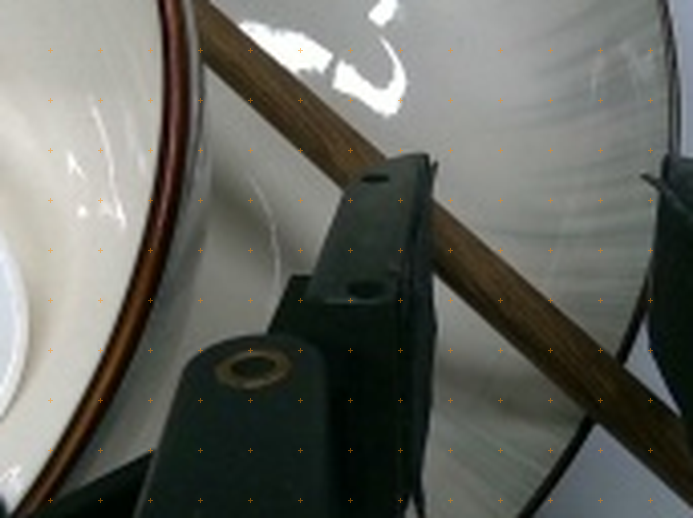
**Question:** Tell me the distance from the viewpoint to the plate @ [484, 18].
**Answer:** Around 144 mm

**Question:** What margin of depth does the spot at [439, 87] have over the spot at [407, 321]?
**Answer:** Around 70 mm

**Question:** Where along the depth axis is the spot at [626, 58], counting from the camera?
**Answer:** Around 130 mm

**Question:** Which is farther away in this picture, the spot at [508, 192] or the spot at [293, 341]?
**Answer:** The spot at [508, 192]

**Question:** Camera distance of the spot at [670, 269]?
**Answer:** Around 90 mm

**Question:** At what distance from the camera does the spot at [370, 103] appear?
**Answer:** Around 147 mm

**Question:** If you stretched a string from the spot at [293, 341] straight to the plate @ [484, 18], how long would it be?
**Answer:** Around 89 mm

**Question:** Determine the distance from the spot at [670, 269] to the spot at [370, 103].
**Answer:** Around 70 mm

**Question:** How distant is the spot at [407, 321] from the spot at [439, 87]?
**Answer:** Around 78 mm

